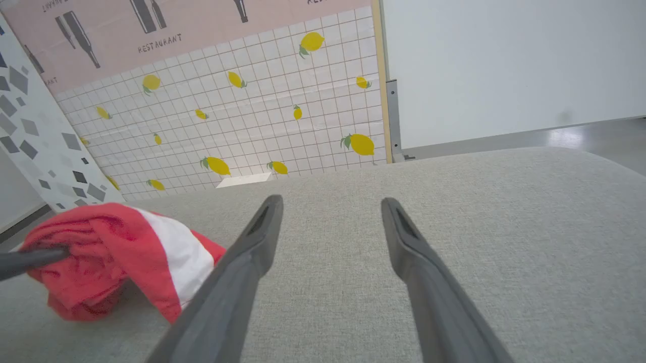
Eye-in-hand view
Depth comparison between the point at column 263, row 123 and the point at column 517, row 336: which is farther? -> point at column 263, row 123
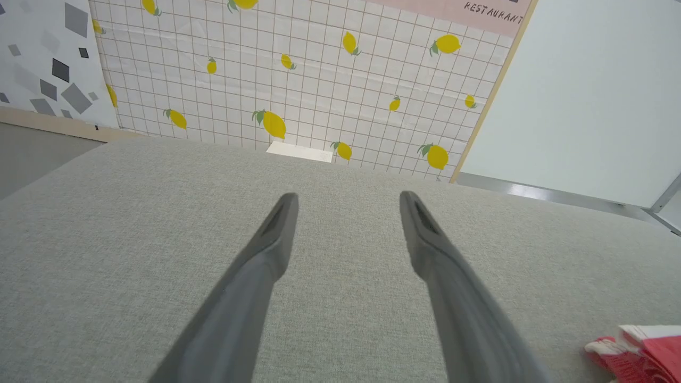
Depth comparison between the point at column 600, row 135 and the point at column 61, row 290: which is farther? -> point at column 600, row 135
